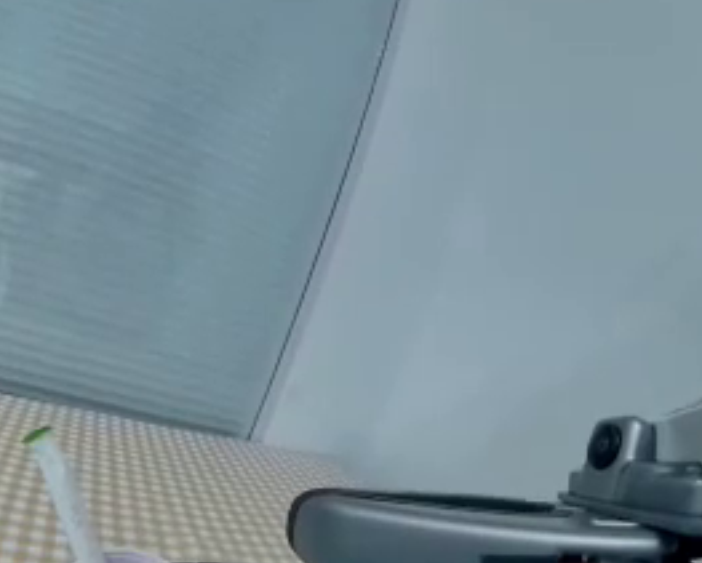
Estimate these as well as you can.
(1) Does the camera see the spot at pixel <164, 6> from a shorter distance than the straw at <73, 516>?
A) Yes
B) No
Solution: B) No
(2) Say the depth of the spot at pixel <487, 209>.
A) 140.0 cm
B) 78.8 cm
Solution: B) 78.8 cm
(3) how far apart the straw at <73, 516> and the spot at pixel <164, 6>
A) 73.1 cm
B) 147.7 cm
Solution: A) 73.1 cm
(4) How far is the spot at pixel <6, 281> located from the spot at pixel <487, 209>?
A) 25.0 cm
B) 45.1 cm
C) 81.5 cm
D) 13.8 cm
Solution: C) 81.5 cm
(5) distance camera the spot at pixel <524, 230>
A) 49.0 cm
B) 71.3 cm
C) 103.8 cm
Solution: B) 71.3 cm
(6) Compute the depth difference, the spot at pixel <561, 334> minus the spot at pixel <6, 281>.
A) 8.1 cm
B) 15.8 cm
C) 30.9 cm
D) 4.1 cm
Solution: B) 15.8 cm
(7) The spot at pixel <441, 238> from the spot at pixel <561, 334>, distance?
A) 15.6 cm
B) 33.2 cm
Solution: B) 33.2 cm
